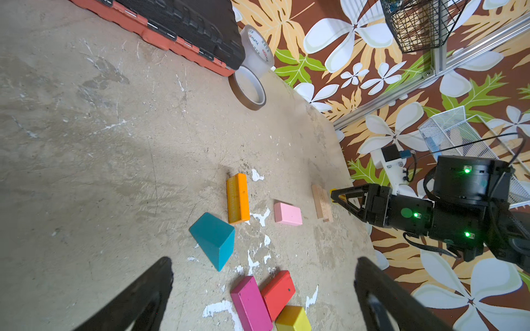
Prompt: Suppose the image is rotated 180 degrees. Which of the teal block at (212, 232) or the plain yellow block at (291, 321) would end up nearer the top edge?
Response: the plain yellow block

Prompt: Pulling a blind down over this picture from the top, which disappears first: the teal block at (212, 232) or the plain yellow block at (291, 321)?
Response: the teal block

